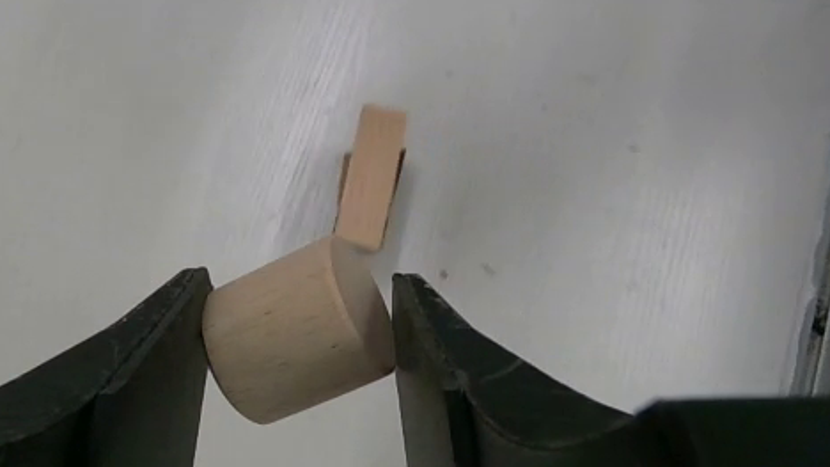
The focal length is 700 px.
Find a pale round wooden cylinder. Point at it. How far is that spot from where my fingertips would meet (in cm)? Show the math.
Where the fingertips would meet: at (298, 288), depth ≈ 14.9 cm
Pale round wooden cylinder: at (298, 331), depth ≈ 12.9 cm
Ahead = object depth − fingertip depth = 12.9 − 14.9 = -2.0 cm
Right of the fingertips ≈ 0.1 cm
Down from the fingertips ≈ 0.6 cm
Total distance = √(ahead² + right² + down²) = √((-2.0)² + 0.1² + 0.6²) = 2.1 cm
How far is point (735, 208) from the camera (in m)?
0.423
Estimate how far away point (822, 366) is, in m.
0.405
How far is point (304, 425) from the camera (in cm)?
41.3
